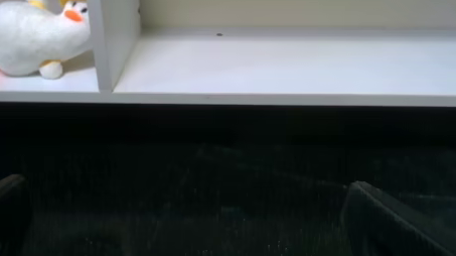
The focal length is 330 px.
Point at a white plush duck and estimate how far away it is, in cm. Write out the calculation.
Pixel: (33, 38)
Opposite edges: (12, 2), (14, 75)
Span in pixels = √((14 − 12)² + (75 − 2)²) = 73 px
Actual span ≈ 7.5 cm
Distance from the camera = focal length × actual span ÷ span in pixels = 330 × 7.5 ÷ 73 = 33.9 cm
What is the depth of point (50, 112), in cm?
43.5
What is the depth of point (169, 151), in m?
0.362
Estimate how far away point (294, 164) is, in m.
0.341
